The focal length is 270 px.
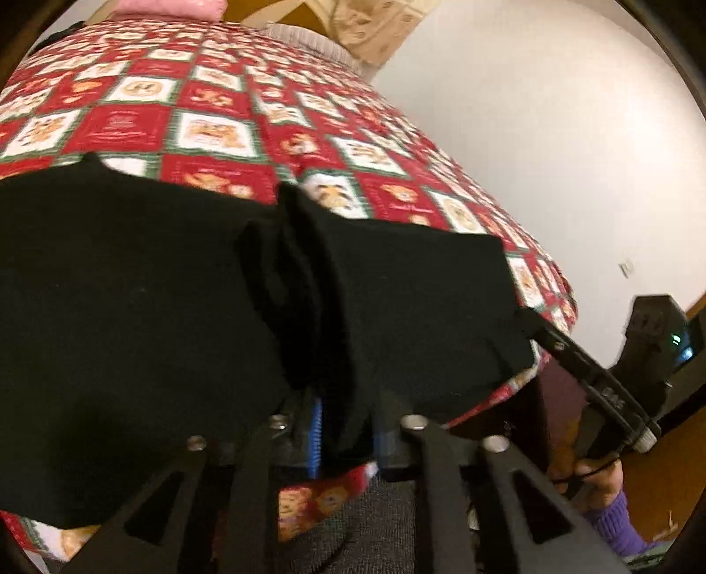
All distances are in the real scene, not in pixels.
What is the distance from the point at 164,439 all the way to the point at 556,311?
1.628 ft

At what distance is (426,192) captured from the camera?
0.286 metres

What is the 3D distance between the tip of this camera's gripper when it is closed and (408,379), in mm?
39

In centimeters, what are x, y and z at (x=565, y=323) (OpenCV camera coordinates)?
(38.8, 3.9, 35.8)

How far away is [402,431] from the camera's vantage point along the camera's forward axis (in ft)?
0.245

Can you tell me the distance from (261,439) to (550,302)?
0.460 metres

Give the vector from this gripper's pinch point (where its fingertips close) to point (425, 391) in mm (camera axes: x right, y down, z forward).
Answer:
(47, 18, 16)

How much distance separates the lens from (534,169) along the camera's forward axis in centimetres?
111.7

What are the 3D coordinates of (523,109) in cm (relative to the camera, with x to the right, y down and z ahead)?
(108.6, -116.8, 105.8)

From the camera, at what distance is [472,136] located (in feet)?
4.474

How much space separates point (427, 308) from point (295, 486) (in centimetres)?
12.9

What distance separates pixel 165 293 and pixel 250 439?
0.234ft

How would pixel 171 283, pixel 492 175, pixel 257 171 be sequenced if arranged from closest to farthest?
1. pixel 171 283
2. pixel 257 171
3. pixel 492 175

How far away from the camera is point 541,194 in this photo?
3.658 feet

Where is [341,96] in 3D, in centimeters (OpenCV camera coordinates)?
(-0.7, -46.5, 48.7)

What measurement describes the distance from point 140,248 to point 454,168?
852mm

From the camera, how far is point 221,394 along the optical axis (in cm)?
9.3

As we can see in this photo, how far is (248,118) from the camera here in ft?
0.761

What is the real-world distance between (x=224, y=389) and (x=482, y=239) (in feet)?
0.781

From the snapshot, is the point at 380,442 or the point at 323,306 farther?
the point at 323,306

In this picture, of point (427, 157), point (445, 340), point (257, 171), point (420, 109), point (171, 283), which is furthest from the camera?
point (420, 109)

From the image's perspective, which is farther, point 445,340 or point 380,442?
point 445,340

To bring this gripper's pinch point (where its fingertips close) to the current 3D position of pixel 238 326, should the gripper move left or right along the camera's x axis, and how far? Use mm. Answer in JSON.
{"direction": "left", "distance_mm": 45}

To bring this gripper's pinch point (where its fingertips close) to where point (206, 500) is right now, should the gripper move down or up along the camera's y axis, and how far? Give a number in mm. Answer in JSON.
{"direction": "down", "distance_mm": 17}

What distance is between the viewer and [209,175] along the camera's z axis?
158 mm

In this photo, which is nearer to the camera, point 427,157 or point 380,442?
point 380,442

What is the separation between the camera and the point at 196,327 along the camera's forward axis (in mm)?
99
